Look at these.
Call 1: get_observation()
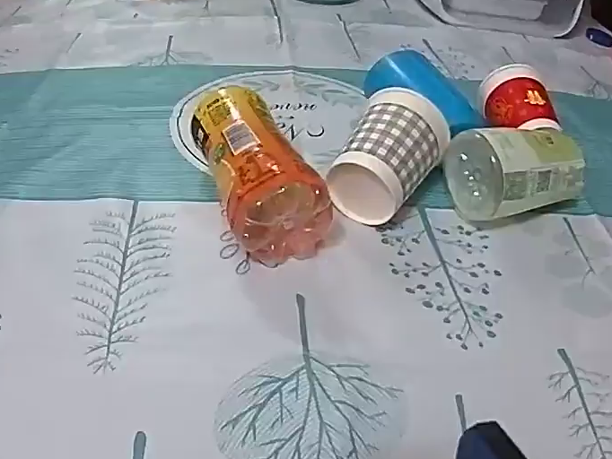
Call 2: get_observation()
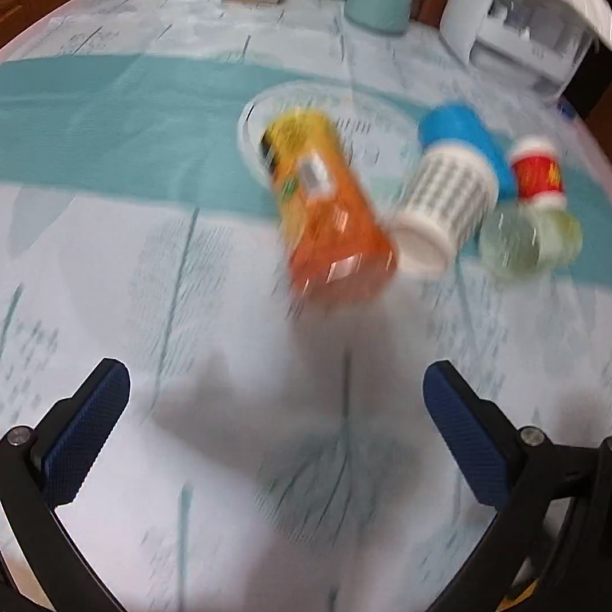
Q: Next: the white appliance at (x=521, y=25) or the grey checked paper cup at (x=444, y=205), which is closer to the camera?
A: The grey checked paper cup.
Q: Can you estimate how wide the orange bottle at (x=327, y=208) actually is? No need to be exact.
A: 6 cm.
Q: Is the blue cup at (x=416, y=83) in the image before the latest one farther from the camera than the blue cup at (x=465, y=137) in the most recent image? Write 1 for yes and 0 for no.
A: 1
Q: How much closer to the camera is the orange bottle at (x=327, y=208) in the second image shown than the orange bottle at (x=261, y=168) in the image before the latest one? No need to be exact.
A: 15 cm.
